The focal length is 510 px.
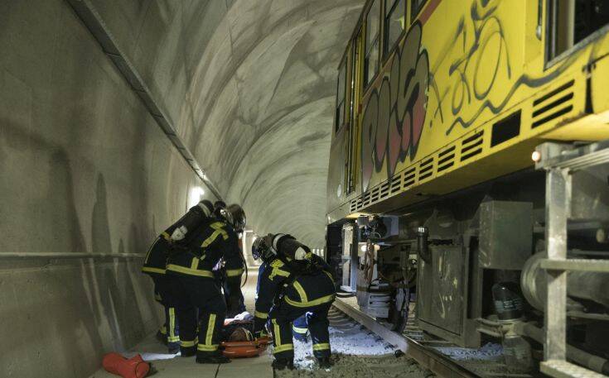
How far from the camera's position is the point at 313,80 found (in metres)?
14.8

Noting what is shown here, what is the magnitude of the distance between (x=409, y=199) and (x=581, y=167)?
2947mm

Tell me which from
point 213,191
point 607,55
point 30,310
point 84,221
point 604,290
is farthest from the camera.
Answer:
point 213,191

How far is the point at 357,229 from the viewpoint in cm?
782

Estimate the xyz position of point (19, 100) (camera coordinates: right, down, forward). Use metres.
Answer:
(-1.91, -0.59, 3.44)

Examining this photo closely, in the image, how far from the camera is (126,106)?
5.79 m

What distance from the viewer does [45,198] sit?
391cm

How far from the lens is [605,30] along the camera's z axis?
82.8 inches

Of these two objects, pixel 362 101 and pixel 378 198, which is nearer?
pixel 378 198

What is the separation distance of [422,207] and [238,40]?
5234mm

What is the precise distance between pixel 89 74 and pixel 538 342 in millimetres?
4269

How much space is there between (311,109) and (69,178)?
1286 centimetres

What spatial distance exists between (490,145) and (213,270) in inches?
154

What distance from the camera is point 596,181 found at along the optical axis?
8.79 feet

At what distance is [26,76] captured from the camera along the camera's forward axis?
353 cm

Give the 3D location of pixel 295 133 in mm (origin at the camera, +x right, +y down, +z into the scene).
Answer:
(-321, -1957, 18141)

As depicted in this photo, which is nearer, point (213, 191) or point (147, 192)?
point (147, 192)

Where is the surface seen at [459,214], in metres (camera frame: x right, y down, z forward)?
(1.42, 0.24, 4.73)

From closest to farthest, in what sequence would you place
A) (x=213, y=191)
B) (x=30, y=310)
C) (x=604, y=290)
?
(x=604, y=290), (x=30, y=310), (x=213, y=191)

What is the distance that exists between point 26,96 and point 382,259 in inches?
195

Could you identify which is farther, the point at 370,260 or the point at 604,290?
the point at 370,260

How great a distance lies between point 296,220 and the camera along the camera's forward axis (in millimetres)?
32500

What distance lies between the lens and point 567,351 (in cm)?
293
